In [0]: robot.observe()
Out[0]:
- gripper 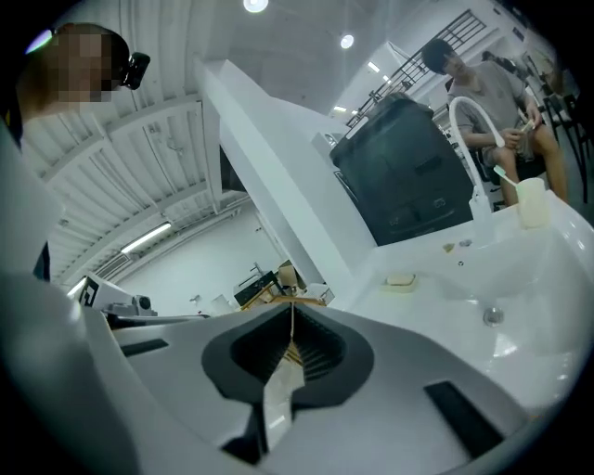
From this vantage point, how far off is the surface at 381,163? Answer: About 516 millimetres.
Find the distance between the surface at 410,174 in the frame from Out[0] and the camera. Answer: About 450 millimetres.
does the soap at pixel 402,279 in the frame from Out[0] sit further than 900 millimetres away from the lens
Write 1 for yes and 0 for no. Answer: 0
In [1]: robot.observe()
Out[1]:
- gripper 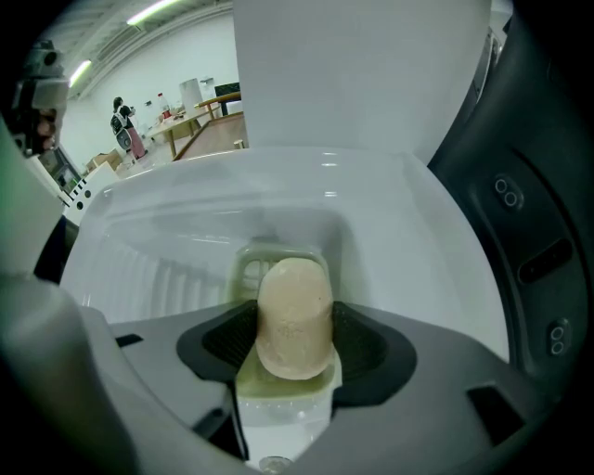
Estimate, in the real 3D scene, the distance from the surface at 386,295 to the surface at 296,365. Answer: About 74 millimetres.
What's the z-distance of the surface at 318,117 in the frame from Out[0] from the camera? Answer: About 2030 millimetres.
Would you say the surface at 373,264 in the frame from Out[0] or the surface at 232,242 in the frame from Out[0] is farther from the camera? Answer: The surface at 232,242 in the frame from Out[0].
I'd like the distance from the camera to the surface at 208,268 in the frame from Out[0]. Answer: About 3471 millimetres.
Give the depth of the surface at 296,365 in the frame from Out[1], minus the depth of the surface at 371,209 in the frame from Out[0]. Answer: -593 millimetres.
